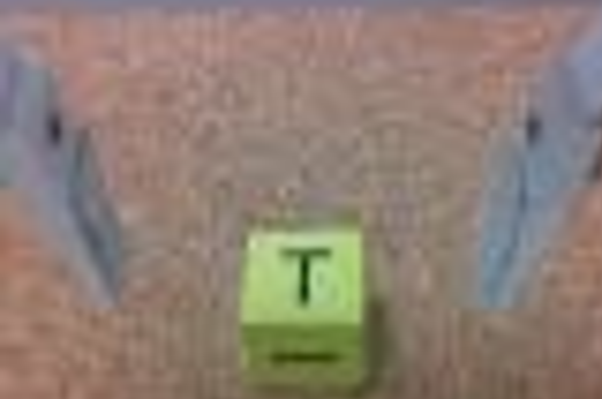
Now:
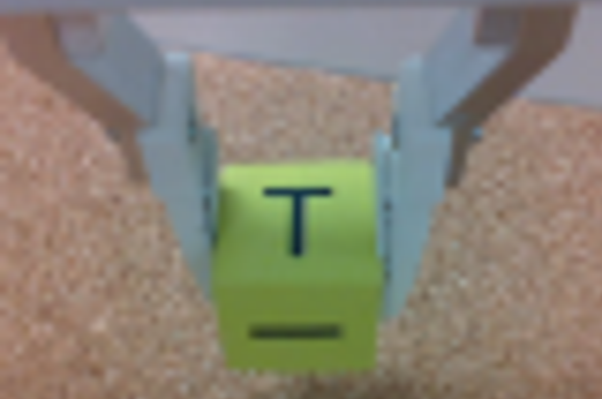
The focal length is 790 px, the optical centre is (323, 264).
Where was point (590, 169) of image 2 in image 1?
[527, 39]
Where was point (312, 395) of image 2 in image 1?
hidden
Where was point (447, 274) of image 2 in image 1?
[414, 140]
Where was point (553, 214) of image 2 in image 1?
[498, 80]
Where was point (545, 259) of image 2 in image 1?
[495, 118]
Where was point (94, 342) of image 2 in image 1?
[125, 229]
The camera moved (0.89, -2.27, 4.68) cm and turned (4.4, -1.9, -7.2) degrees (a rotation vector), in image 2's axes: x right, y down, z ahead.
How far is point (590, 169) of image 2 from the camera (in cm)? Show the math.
In image 1: (527, 39)
Lens distortion: small
Corrected for the turn = (527, 39) rotated by (-4.4, 1.9, 7.2) degrees = (574, 130)
Disparity in y = 130 − 169 = -39 px
Pixels from centre = 130 − 264 = -134 px
Depth = (focal length × move down − pixels from centre × move ahead) / disparity = (790 × (-2.27) − (-134) × 4.68) / (-39) = (-1793.3 − (-627.12)) / (-39) = -1166.18 / (-39) = 29.9 cm
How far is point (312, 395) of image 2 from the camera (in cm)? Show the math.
In image 1: hidden, so can't triangulate
Depth by eye ≈ 23.0 cm
